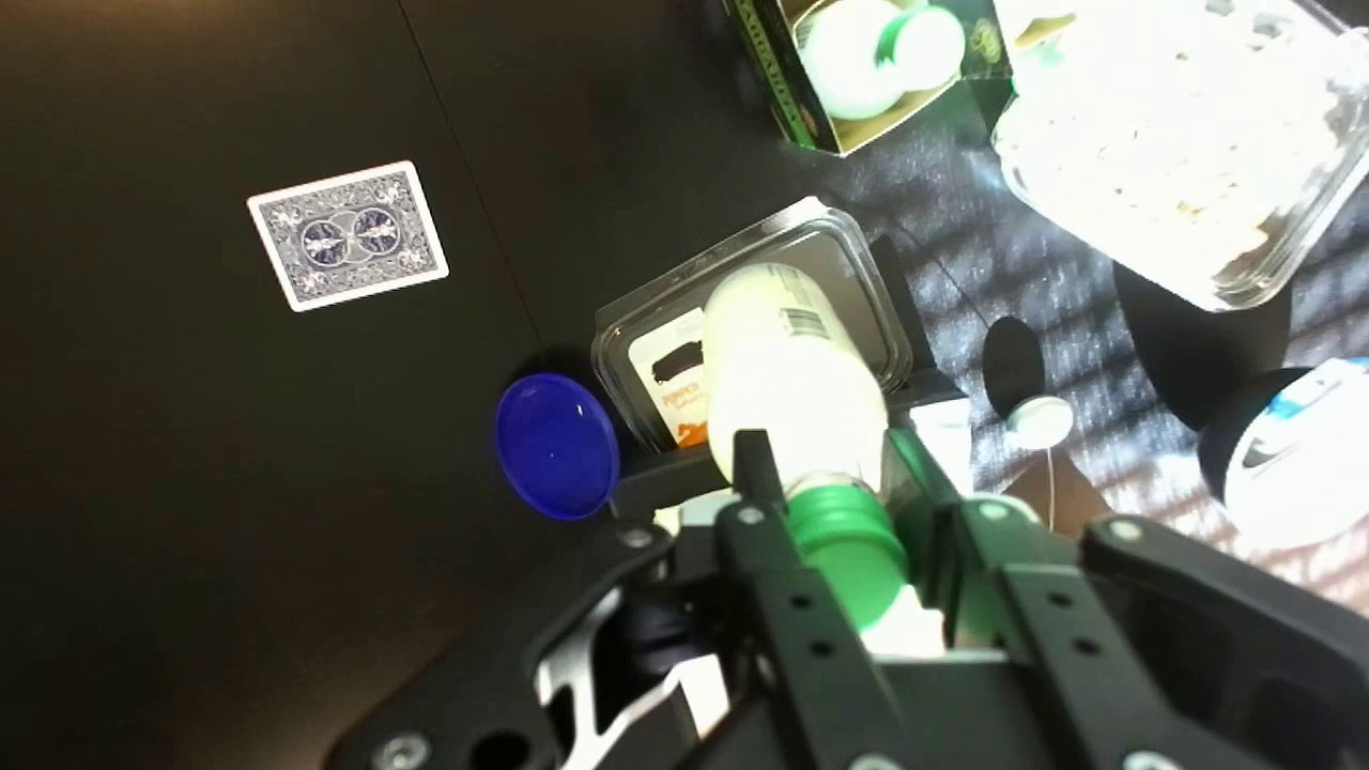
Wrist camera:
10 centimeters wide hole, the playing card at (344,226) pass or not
yes
